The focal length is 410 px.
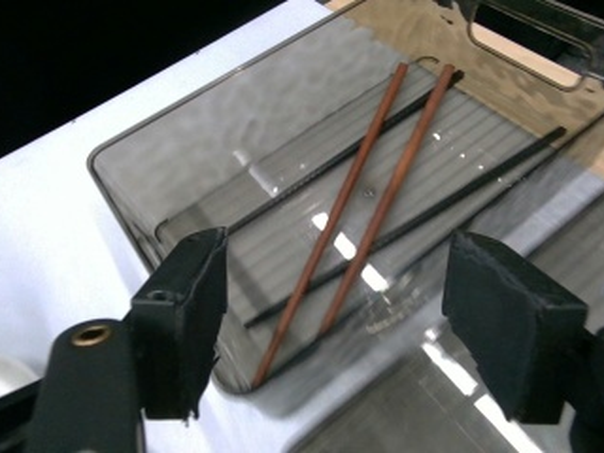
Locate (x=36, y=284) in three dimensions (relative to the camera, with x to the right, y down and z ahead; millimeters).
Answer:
(-176, 38, 267)

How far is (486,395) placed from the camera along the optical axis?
198 mm

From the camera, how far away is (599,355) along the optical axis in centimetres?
6.2

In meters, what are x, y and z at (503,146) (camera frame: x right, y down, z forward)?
(0.134, -0.054, 0.275)

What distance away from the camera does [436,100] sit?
287 mm

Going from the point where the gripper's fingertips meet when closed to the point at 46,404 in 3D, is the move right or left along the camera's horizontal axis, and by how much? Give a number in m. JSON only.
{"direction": "left", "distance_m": 0.039}

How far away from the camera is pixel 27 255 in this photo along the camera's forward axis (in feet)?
0.92

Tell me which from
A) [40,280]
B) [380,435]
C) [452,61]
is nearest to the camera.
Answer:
[380,435]

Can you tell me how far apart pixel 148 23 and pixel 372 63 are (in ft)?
0.90

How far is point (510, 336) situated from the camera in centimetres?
7.5

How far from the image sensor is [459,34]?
297 mm

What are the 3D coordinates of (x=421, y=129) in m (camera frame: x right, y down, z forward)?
(0.080, -0.065, 0.275)

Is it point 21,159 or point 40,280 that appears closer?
point 40,280

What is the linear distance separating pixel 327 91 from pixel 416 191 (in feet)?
0.32

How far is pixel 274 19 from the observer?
1.273ft

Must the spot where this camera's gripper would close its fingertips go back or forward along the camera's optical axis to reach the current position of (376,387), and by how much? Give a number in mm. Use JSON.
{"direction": "forward", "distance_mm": 94}

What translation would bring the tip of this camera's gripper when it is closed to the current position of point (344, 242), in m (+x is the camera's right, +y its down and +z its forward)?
(0.019, 0.003, 0.139)

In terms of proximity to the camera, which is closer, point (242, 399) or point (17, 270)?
point (242, 399)

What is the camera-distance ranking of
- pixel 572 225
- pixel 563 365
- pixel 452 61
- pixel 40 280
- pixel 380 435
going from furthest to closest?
1. pixel 452 61
2. pixel 40 280
3. pixel 572 225
4. pixel 380 435
5. pixel 563 365

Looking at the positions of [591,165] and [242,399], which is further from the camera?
[591,165]

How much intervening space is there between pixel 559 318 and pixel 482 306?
1.9cm

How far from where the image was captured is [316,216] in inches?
10.41

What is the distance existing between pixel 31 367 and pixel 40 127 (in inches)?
10.75

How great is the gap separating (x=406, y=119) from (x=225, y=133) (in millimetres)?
131

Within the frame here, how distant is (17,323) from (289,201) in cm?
18.8

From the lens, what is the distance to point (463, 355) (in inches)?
8.21

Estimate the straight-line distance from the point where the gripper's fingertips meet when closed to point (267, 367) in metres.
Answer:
0.13
